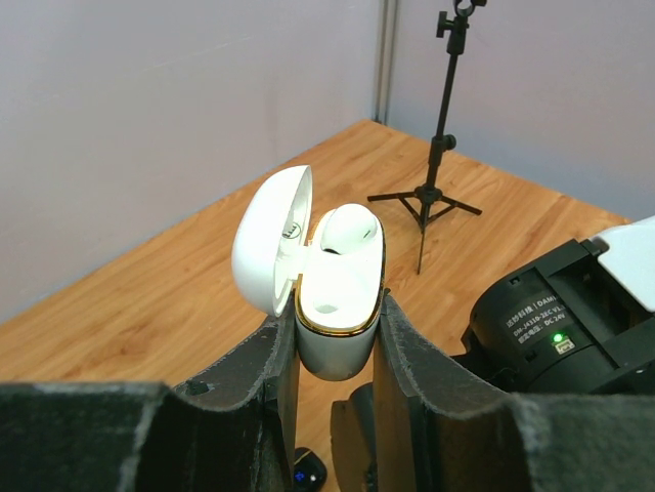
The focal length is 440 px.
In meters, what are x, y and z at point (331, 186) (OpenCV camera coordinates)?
(0.007, -0.107, 0.791)

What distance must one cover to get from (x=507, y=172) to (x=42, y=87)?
2.412 ft

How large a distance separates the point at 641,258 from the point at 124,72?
0.57m

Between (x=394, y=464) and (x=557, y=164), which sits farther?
(x=557, y=164)

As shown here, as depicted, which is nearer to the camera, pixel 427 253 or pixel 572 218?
pixel 427 253

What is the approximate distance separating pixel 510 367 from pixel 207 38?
0.59 metres

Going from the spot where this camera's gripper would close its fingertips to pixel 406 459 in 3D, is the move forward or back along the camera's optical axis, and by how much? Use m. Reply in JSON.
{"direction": "back", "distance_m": 0.077}

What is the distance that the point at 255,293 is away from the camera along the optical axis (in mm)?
103

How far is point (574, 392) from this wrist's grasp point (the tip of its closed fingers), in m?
0.10

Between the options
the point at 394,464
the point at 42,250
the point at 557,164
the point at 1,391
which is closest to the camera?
the point at 1,391

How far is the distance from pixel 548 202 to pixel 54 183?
0.75m

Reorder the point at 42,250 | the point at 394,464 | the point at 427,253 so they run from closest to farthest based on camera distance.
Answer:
the point at 394,464, the point at 42,250, the point at 427,253

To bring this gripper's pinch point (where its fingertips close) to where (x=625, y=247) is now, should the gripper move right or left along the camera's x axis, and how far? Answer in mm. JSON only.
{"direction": "right", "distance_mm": 132}

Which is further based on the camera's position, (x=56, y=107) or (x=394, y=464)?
(x=56, y=107)

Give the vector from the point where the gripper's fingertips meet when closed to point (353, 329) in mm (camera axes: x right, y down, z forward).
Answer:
(2, 1, -43)

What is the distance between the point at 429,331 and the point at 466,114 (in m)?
0.52

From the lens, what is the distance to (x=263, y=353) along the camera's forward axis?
0.10 metres

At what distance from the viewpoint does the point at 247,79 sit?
2.287 feet

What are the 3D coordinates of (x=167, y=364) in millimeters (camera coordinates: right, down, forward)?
(-185, 137, 518)

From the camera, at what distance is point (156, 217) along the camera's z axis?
67.6 centimetres

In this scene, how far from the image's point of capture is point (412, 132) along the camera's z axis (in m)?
0.99

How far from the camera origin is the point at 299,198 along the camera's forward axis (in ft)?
0.41

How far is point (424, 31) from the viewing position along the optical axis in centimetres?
85.6

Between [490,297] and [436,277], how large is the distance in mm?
413

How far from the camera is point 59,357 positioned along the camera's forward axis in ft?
1.72

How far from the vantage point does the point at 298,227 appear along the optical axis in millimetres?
127

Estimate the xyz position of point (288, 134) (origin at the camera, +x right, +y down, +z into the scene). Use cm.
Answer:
(-7.2, -20.5, 82.4)
